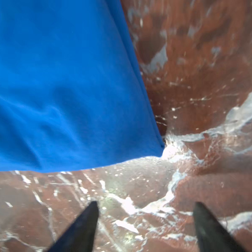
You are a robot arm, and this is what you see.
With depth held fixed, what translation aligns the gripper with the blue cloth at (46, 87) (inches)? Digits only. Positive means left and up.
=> [+2.4, +2.7]
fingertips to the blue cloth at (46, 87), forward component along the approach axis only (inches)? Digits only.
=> 1.1
